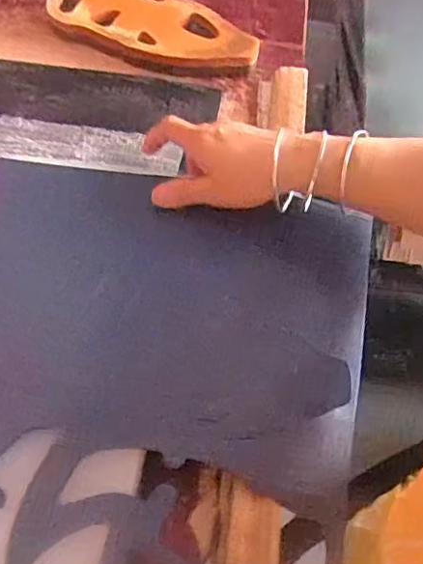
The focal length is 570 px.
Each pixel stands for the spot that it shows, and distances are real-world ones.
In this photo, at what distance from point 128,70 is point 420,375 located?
2.961ft

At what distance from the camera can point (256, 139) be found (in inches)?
16.83

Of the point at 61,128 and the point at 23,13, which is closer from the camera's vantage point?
the point at 61,128

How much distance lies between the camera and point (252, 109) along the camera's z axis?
0.611m

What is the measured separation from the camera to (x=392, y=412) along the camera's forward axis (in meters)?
1.219

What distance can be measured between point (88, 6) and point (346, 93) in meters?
0.865

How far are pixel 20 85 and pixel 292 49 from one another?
0.310m

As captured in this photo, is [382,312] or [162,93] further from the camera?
[382,312]

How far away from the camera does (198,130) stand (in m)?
0.446

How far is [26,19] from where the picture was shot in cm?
68.3

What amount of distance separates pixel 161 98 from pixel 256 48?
124 mm

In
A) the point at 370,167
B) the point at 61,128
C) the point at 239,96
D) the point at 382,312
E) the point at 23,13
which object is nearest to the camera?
the point at 370,167

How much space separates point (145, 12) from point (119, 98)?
13.2cm

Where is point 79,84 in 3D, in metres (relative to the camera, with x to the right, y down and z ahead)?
(-0.137, -0.205, 0.611)

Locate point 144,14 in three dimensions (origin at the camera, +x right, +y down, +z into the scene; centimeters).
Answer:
(-7.4, -29.7, 65.6)

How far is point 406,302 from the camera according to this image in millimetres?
1171

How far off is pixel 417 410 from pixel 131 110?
0.932m

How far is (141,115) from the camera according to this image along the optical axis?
0.586 m

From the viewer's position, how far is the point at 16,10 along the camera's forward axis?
69.2cm

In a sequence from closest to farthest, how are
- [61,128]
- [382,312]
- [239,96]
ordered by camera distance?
1. [61,128]
2. [239,96]
3. [382,312]

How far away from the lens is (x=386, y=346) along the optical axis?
1.213 meters

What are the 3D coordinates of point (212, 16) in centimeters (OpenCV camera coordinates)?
(0.2, -29.6, 65.9)
